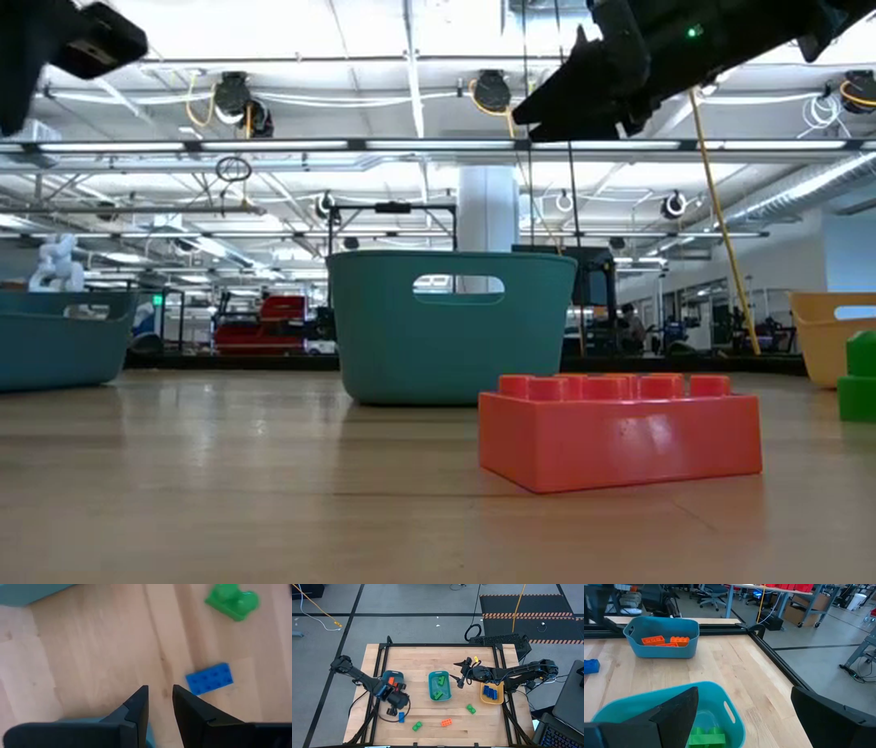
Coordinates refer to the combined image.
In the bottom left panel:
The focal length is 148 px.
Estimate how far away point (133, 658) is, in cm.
24.3
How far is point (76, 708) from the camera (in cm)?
25.6
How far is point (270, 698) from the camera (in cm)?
24.2
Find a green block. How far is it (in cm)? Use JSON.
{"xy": [232, 600], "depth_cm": 20.3}
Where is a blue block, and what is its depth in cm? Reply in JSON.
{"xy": [209, 678], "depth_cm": 22.2}
